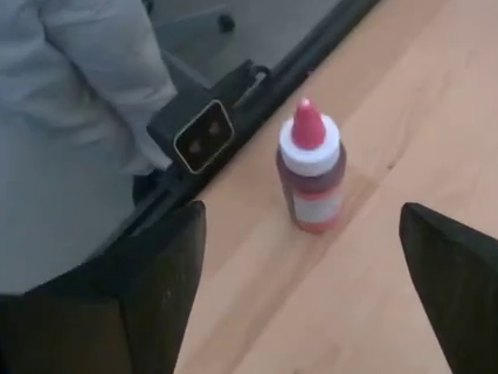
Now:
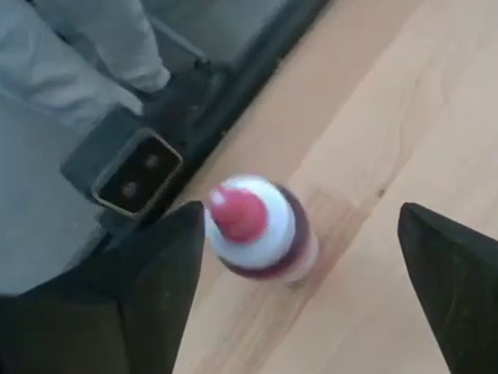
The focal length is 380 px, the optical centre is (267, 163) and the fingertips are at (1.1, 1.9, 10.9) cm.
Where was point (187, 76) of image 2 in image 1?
[240, 70]
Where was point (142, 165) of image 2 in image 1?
[206, 130]
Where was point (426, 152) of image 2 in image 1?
[425, 140]
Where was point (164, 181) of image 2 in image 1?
[218, 150]
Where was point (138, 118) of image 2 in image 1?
[211, 92]
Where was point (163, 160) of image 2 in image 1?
[221, 130]
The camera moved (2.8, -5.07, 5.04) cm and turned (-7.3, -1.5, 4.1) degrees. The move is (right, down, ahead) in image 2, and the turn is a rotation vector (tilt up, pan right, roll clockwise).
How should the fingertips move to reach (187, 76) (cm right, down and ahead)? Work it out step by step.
Match in image 1: (240, 70)
Lens distortion: small
Corrected for the turn = (240, 70) rotated by (7.3, 1.5, -4.1) degrees = (240, 19)
Parallax in y = 19 - 76 = -57 px
Pixels from centre = 19 - 163 = -144 px
Depth = (focal length * move down - pixels from centre * move ahead) / parallax = (380 * (-5.07) - (-144) * 5.04) / (-57) = (-1926.6 - (-725.76)) / (-57) = -1200.84 / (-57) = 21.1 cm
Right of the camera = (x - centre x) * depth / focal length = (187 - 267) * 21.1 / 380 = -4.4 cm
Down from the camera = (y - centre y) * depth / focal length = (76 - 163) * 21.1 / 380 = -4.8 cm
From the fingertips = (right, down, depth) - fingertips = (-4.4, -4.8, 21.1) - (1.1, 1.9, 10.9) = (-5.5, -6.7, 10.2) cm
Is that point where the fingertips would close? no
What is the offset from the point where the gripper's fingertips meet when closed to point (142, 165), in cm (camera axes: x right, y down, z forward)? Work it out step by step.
Match in image 1: (206, 130)
Lens distortion: small
Corrected for the turn = (206, 130) rotated by (7.3, 1.5, -4.1) degrees = (211, 85)
Parallax in y = 85 - 165 = -80 px
Pixels from centre = 85 - 163 = -78 px
Depth = (focal length * move down - pixels from centre * move ahead) / parallax = (380 * (-5.07) - (-78) * 5.04) / (-80) = (-1926.6 - (-393.12)) / (-80) = -1533.48 / (-80) = 19.2 cm
Right of the camera = (x - centre x) * depth / focal length = (142 - 267) * 19.2 / 380 = -6.3 cm
Down from the camera = (y - centre y) * depth / focal length = (165 - 163) * 19.2 / 380 = 0.1 cm
From the fingertips = (right, down, depth) - fingertips = (-6.3, 0.1, 19.2) - (1.1, 1.9, 10.9) = (-7.4, -1.8, 8.3) cm
Is that point where the fingertips would close? no
